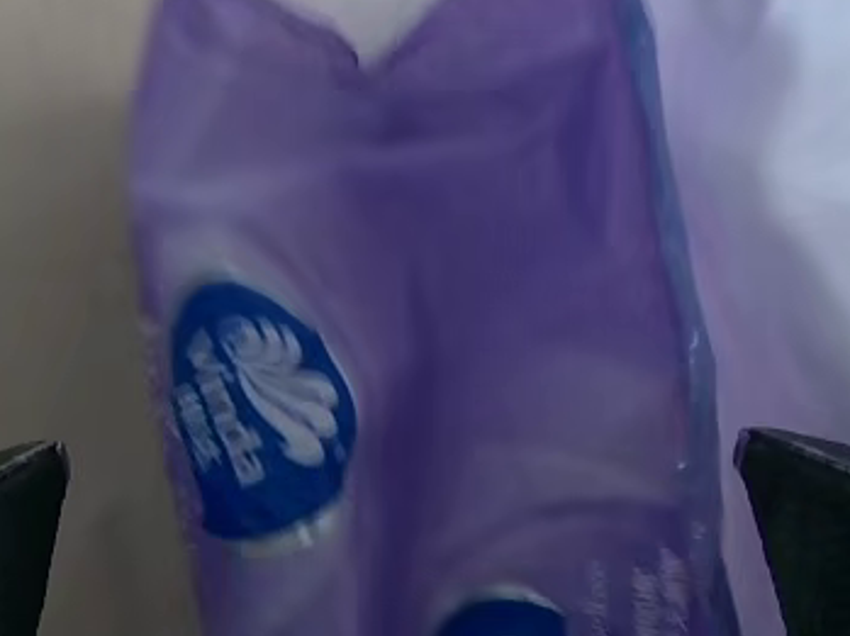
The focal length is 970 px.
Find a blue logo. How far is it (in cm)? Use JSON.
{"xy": [261, 400], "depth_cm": 9.2}
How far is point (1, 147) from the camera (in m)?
0.127
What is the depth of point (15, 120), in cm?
12.9
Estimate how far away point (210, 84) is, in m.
0.108
